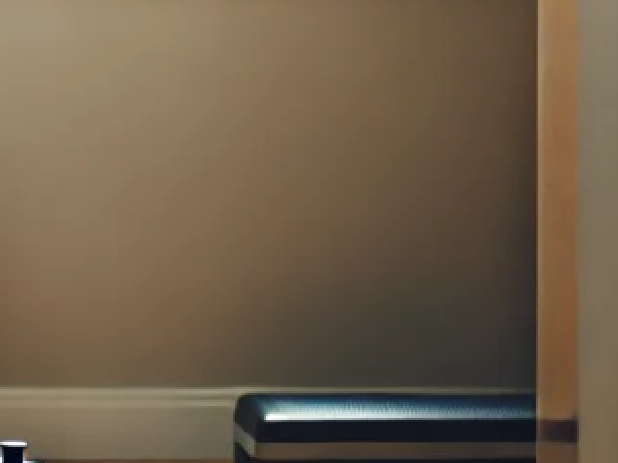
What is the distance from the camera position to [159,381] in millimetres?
3599

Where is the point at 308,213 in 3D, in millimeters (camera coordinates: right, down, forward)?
(-4, -36, 3647)

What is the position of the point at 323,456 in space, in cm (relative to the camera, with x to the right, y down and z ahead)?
(3, 40, 320)

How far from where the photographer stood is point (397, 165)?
368 cm

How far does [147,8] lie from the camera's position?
3578 millimetres

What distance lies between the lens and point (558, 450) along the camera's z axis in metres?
2.29

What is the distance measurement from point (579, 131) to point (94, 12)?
212 centimetres

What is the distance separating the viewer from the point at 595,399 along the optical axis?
5.10 feet

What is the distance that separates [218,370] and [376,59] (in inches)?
27.9

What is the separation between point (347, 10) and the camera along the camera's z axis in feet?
12.0

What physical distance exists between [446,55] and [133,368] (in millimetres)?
900

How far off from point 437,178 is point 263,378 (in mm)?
540

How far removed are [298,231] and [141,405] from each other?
1.57 feet

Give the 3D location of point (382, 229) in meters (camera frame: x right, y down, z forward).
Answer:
(0.15, 0.00, 3.68)

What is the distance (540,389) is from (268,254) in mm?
1371

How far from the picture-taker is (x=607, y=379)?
1.54 meters

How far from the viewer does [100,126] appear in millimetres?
3568

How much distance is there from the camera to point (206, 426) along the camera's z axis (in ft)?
11.8
